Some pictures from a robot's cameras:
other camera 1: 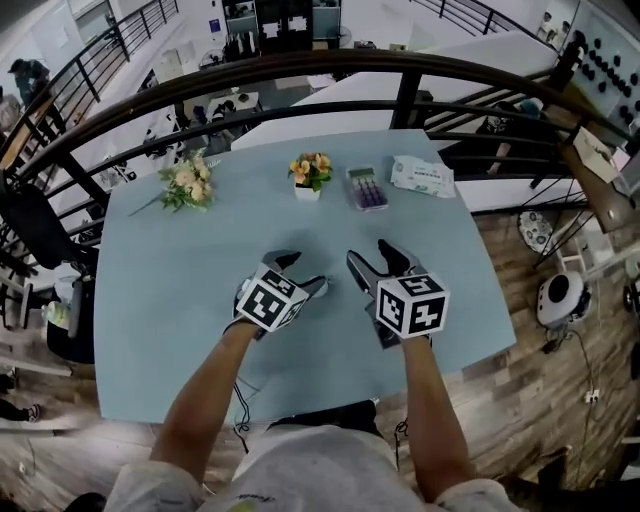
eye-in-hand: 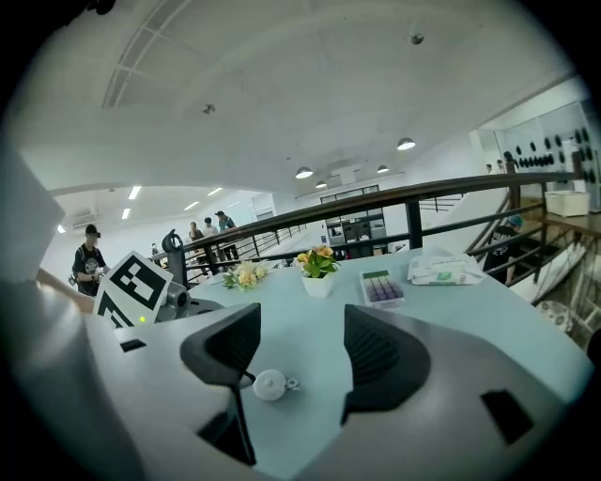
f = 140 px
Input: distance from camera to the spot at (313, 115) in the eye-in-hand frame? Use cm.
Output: 283.8 cm
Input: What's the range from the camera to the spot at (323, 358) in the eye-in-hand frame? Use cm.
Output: 19.5 cm
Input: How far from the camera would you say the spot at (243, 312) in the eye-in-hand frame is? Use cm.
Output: 7.4 cm
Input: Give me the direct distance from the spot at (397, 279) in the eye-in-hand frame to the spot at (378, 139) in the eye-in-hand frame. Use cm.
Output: 529.9 cm
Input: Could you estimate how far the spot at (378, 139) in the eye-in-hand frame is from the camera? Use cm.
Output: 377.3 cm
